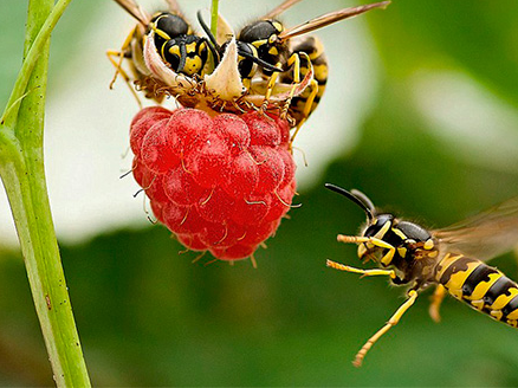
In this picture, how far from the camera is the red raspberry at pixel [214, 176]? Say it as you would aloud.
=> Nine centimetres.
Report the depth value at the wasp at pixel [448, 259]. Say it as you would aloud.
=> Eleven centimetres.
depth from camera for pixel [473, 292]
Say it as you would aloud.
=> Eleven centimetres.
